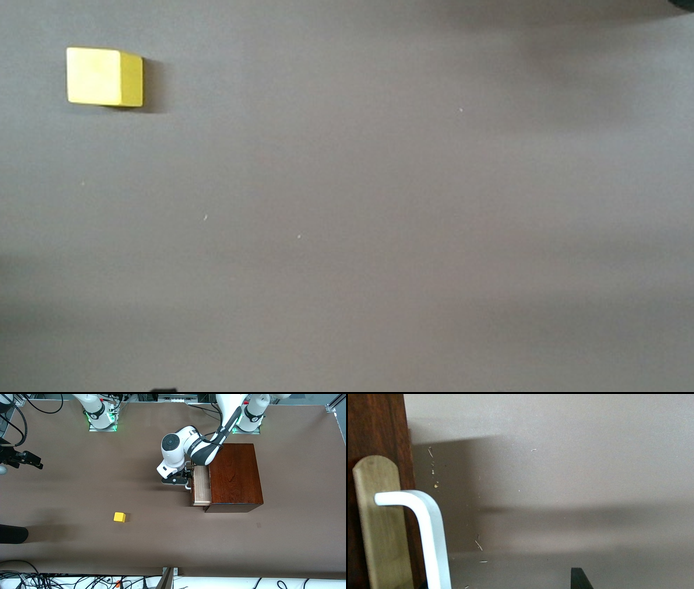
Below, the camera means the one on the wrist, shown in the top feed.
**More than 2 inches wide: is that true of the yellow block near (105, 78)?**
yes

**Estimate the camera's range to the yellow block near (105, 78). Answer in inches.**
19.1

